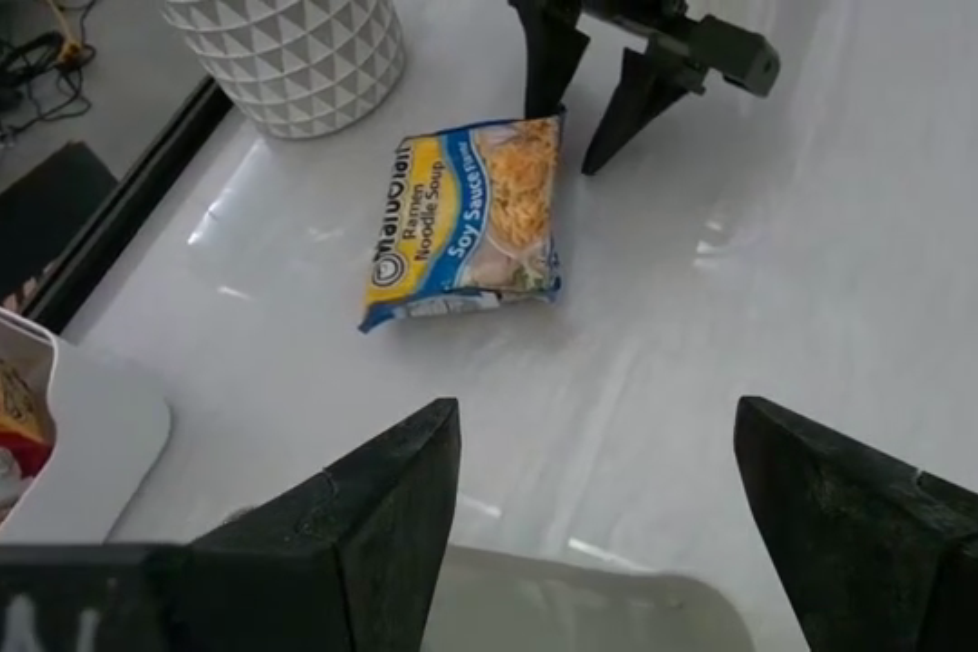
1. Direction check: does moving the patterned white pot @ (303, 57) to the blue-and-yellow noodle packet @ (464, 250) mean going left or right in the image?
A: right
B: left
A
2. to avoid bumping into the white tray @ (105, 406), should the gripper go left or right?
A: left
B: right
B
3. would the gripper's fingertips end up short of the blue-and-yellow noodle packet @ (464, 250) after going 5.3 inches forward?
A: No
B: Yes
B
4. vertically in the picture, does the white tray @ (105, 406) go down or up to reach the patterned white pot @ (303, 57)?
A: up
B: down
A
